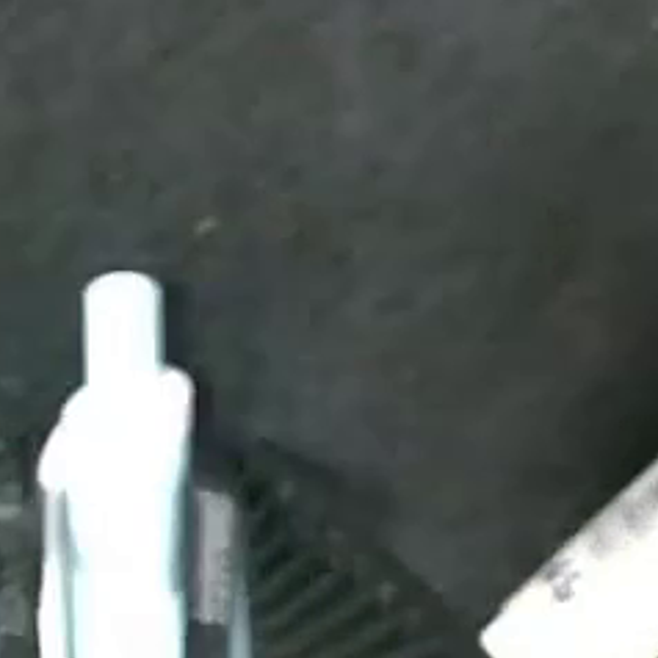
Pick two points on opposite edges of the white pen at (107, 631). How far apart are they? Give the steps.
True span ≈ 1.4 cm
Opposite edges: (39, 630), (183, 633)
Span in the image = √((183 - 39)² + (633 - 630)²) = 144 px
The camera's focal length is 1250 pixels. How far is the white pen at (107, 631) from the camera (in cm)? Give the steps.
Depth = focal length × true span / span in the image = 1250 × 1.4 / 144 = 12.2 cm
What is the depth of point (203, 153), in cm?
10.3
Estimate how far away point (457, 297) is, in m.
0.109
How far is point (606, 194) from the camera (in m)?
0.102
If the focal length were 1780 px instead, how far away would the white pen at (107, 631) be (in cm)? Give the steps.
Depth = focal length × true span / span in the image = 1780 × 1.4 / 144 = 17.3 cm
